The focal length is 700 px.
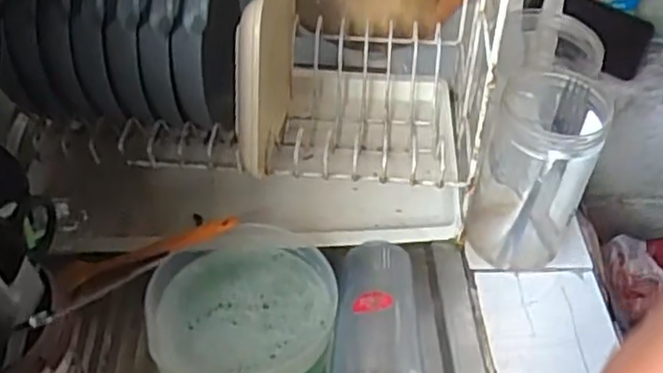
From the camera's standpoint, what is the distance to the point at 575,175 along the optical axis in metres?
0.57

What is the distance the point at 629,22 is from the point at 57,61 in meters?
0.68

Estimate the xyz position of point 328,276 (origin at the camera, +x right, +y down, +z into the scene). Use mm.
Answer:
(-2, 73, 572)

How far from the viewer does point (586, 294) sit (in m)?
0.63

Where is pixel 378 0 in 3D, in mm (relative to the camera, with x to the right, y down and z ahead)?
(53, -207, 787)

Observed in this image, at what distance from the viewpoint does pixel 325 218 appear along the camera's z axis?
2.164ft

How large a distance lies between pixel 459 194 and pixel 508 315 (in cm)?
11.4

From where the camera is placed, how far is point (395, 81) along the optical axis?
774 mm

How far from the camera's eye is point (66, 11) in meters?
0.53

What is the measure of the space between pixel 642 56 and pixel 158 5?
2.107 ft

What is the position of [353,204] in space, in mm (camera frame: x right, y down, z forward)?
(21, 17, 650)

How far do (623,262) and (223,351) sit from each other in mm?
472

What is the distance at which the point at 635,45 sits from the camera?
885mm

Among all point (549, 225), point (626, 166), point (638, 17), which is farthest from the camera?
point (626, 166)

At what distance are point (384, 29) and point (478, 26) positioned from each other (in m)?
0.20

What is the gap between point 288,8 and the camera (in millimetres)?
727

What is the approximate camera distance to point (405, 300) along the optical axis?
597 mm

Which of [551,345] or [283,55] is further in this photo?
[283,55]

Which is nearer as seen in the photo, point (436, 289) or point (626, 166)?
point (436, 289)

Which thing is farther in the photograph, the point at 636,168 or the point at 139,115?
the point at 636,168

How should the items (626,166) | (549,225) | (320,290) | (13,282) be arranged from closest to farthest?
(13,282) < (320,290) < (549,225) < (626,166)

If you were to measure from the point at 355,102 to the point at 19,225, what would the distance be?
0.40 metres

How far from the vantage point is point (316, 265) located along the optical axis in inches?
22.88
